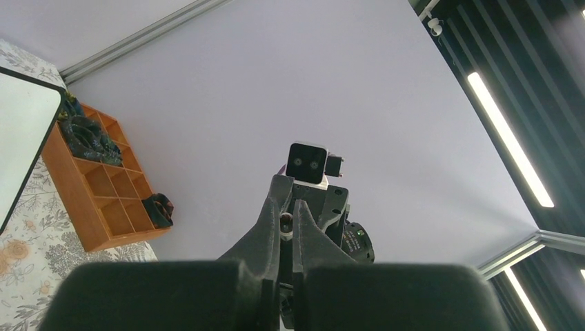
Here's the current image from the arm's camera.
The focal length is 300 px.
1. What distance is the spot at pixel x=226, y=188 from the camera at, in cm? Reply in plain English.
The spot at pixel x=226, y=188 has a depth from the camera of 82.2 cm.
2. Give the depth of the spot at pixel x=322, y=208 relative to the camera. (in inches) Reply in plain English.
Measured from the camera, the spot at pixel x=322, y=208 is 11.2 in away.
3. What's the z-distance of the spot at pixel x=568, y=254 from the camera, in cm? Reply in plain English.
In this image, the depth of the spot at pixel x=568, y=254 is roughly 254.7 cm.
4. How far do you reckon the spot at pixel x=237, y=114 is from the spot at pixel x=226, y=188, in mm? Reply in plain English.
The straight-line distance between the spot at pixel x=237, y=114 and the spot at pixel x=226, y=188 is 211 mm.
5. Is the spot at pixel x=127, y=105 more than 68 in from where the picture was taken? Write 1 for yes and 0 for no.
0
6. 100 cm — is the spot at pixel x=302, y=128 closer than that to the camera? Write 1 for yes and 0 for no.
1
